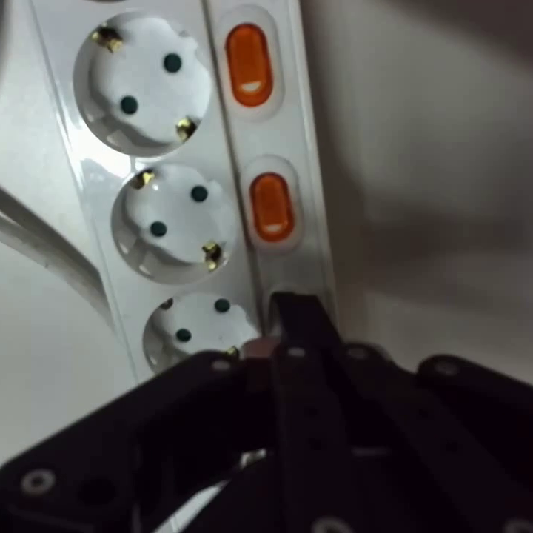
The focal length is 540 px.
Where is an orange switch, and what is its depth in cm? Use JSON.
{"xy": [247, 47], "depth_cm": 14.7}
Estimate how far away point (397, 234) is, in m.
0.206
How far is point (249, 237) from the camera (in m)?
0.169
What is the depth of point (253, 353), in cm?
15.0
